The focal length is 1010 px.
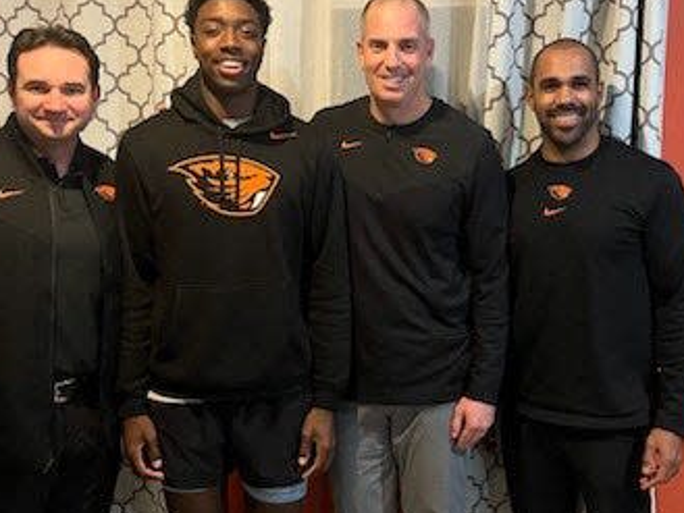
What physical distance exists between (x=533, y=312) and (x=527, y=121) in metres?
0.48

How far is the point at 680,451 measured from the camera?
83.7 inches

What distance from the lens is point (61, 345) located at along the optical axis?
1.95m

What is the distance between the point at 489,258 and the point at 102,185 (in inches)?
31.9

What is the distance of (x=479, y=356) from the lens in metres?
2.13

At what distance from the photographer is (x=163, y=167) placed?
6.58 feet

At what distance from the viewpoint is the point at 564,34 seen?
2273mm

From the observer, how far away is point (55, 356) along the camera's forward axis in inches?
76.5

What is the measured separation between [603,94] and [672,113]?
194 millimetres

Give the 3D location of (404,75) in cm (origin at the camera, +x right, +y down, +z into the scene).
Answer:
(13, -37, 208)

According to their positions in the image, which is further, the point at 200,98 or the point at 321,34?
the point at 321,34

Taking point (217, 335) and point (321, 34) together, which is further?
point (321, 34)

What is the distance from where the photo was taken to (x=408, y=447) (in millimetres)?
2199

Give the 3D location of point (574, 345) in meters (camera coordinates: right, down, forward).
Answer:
(0.49, 0.19, 2.10)

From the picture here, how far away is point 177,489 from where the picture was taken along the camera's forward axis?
2.08m

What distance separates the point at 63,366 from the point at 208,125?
1.80 ft

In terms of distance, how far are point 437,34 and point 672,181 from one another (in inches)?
26.1

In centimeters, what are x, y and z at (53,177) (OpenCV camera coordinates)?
(-56, -15, 196)

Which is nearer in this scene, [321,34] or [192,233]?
[192,233]

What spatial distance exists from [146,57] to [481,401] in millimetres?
1208

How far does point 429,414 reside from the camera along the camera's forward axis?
216cm
